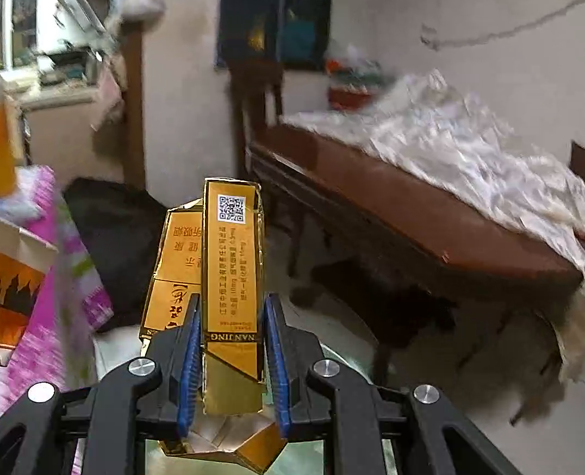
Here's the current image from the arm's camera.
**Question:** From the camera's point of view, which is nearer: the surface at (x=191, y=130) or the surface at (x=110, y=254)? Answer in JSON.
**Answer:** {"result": "surface at (x=110, y=254)"}

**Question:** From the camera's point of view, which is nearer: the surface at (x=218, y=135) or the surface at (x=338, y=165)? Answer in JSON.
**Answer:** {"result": "surface at (x=338, y=165)"}

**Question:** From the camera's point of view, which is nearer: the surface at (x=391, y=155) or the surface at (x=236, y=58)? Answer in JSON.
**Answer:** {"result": "surface at (x=391, y=155)"}

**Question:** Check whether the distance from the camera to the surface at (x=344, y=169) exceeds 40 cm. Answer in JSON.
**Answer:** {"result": true}

